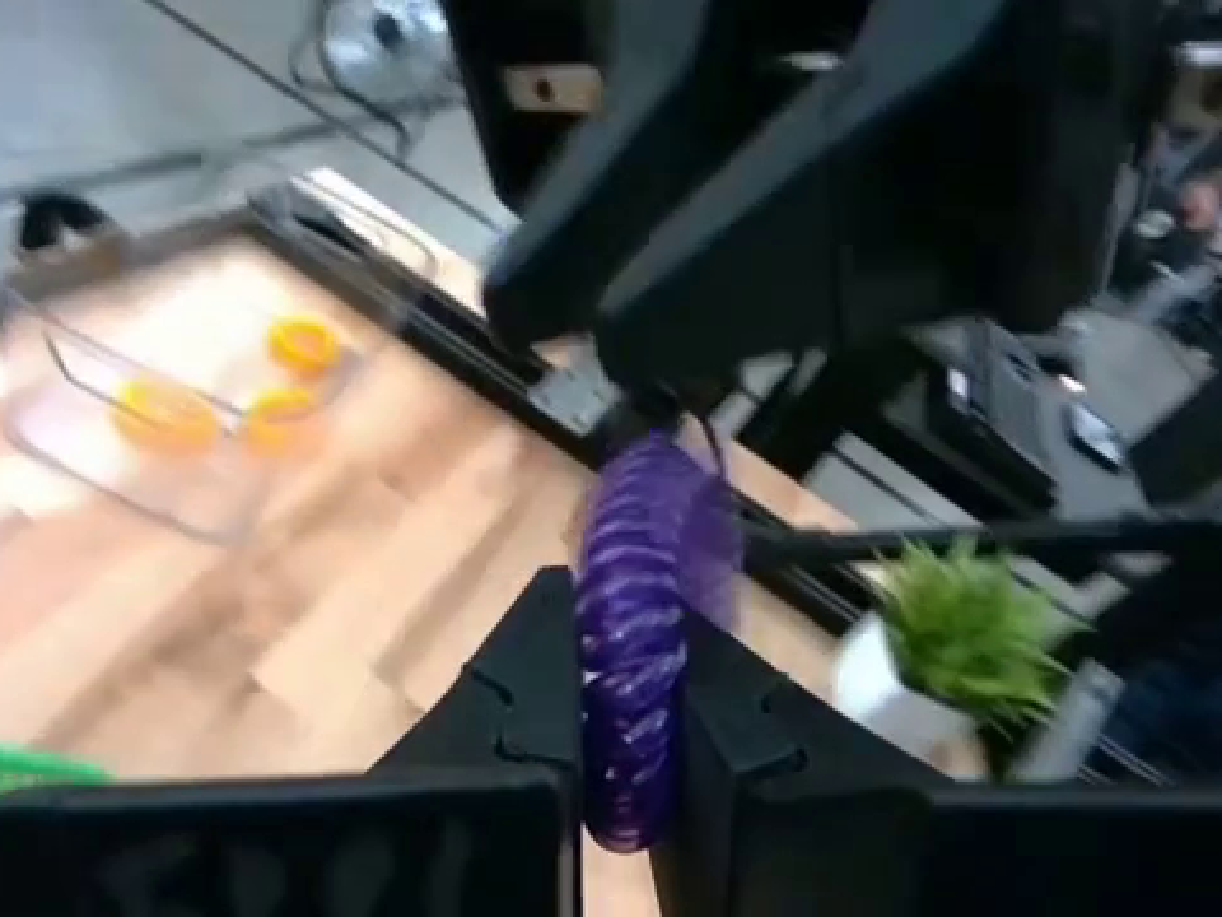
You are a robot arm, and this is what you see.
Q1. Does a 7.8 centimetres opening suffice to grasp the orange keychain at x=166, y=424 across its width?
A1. Yes

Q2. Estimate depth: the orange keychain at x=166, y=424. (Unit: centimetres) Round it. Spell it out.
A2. Fifty centimetres

